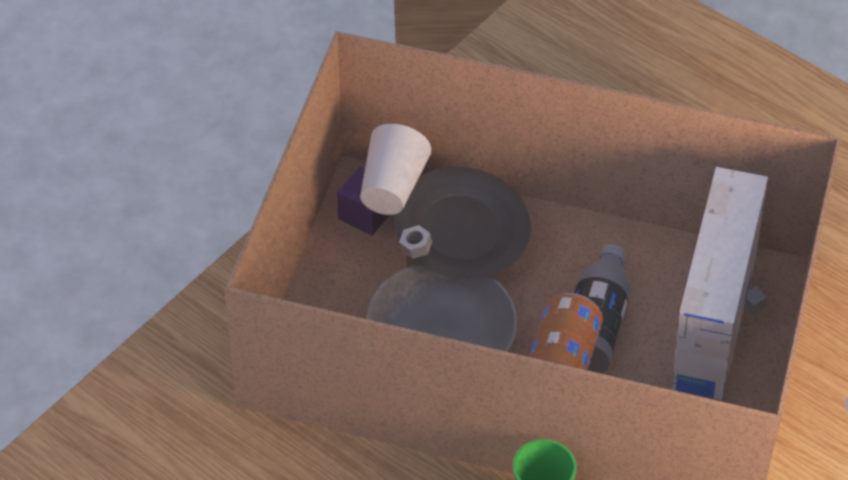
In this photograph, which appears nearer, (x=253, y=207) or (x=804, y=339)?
(x=804, y=339)

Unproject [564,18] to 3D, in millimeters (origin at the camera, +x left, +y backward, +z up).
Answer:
(-186, -2889, 294)

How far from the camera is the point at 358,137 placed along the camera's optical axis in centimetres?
269.5

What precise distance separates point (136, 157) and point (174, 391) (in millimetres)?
1527

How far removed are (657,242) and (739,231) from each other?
22.5 cm

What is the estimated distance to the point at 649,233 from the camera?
8.715ft

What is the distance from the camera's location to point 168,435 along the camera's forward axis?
2.47 m

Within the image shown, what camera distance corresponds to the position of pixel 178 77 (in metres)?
4.11

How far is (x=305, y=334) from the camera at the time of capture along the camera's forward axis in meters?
2.35

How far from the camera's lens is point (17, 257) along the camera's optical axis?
3.83 metres

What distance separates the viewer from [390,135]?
8.420ft

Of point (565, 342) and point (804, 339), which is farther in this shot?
point (804, 339)

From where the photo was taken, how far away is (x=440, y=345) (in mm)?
2291

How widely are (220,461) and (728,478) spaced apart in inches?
22.30

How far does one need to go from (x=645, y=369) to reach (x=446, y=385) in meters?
0.30

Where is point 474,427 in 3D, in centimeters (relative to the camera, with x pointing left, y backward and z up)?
(-5.5, -239.2, -20.6)

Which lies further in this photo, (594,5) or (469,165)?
(594,5)
